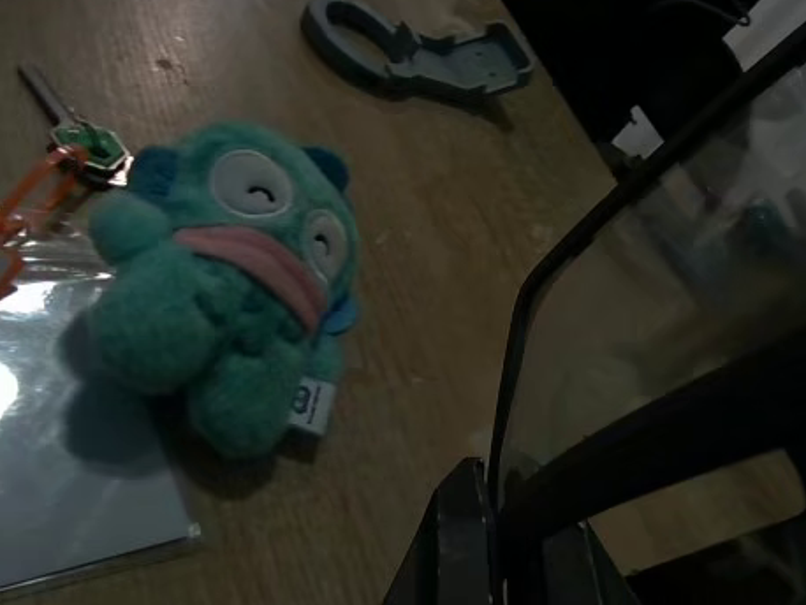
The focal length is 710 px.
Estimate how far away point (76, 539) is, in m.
0.172
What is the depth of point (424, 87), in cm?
39.6
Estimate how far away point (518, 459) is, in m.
0.097
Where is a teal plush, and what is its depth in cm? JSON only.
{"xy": [229, 284], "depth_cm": 18.8}
